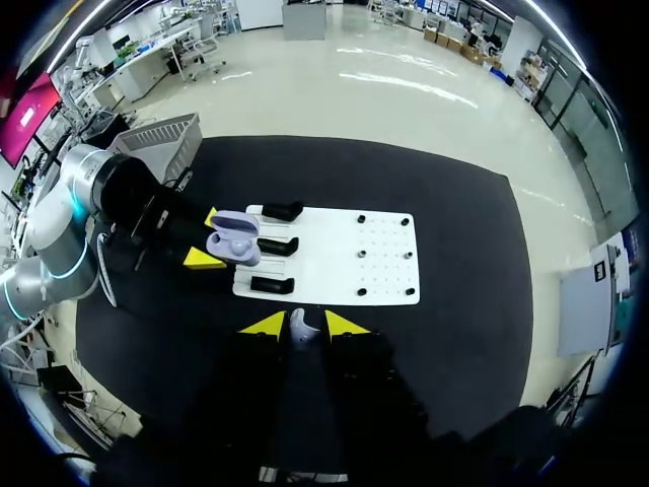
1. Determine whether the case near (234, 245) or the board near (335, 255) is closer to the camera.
The case
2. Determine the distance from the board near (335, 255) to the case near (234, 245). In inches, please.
7.5in
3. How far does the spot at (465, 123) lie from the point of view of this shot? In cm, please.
154.7cm
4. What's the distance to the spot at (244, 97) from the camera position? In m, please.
1.715m
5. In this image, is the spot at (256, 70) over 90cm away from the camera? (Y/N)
Y
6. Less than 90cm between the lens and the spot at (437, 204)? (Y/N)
Y
